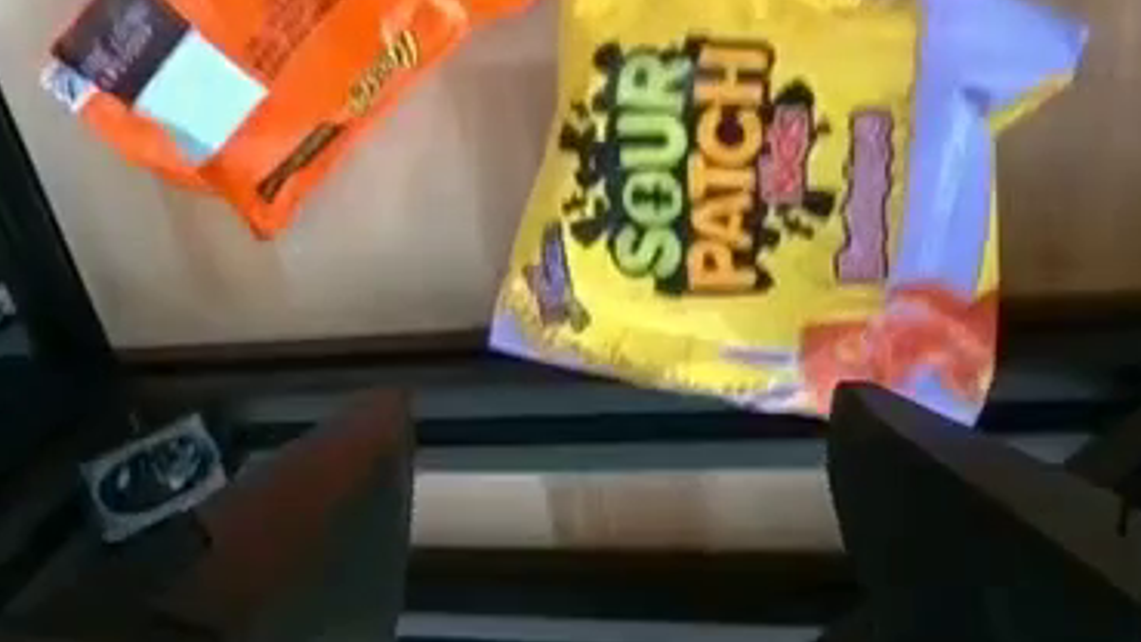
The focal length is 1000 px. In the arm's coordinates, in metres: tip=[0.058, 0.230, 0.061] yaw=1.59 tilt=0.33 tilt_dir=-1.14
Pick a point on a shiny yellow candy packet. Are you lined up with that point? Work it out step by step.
Shiny yellow candy packet: at (772, 189)
Spot straight below the gripper: (708, 230)
Error right in the picture ≈ 0.009 m
Error up in the picture ≈ 0.008 m
Picture right, in the arm's axes = (cos(yaw), sin(yaw)) = (cos(1.59), sin(1.59)) = (-0.019, 1.000)
Picture up, in the arm's axes = (-sin(yaw), cos(yaw)) = (-1.000, -0.019)
Move = error right × picture right + error up × picture up = 0.009 × (-0.019, 1.000) + 0.008 × (-1.000, -0.019) = (-0.008, 0.009) m
New position = tip + move = (0.058, 0.230) + (-0.008, 0.009) = (0.050, 0.239) m
Distance to move = √((-0.008)² + 0.009²) = 0.012 m
Lined up (within 0.02 m)? 0.012 < 0.02, so yes
